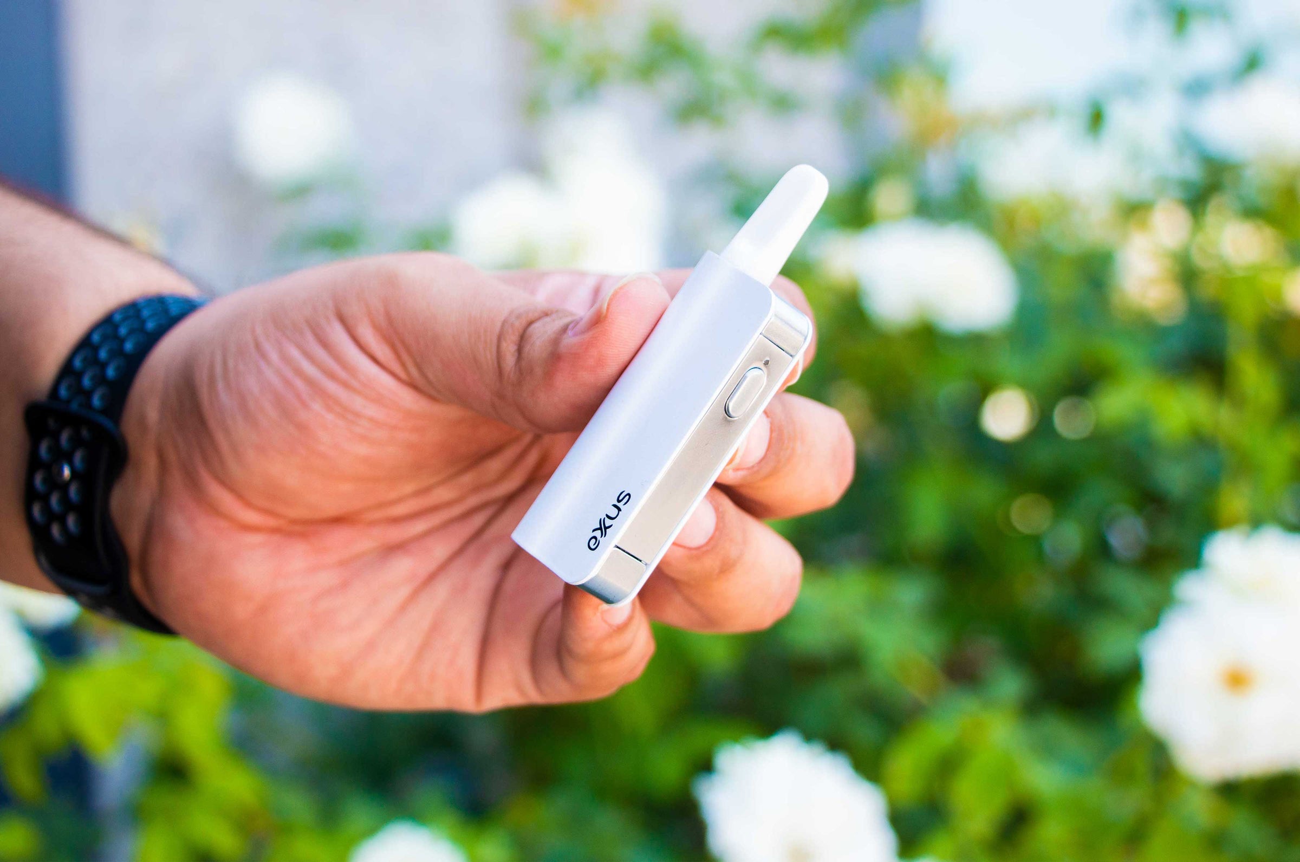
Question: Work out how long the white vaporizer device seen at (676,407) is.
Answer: 8.7 cm.

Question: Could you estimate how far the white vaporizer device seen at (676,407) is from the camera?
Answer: 25.5 cm.

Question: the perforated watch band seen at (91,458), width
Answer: 2.2 cm.

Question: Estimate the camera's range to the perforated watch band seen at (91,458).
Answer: 32.9 cm.

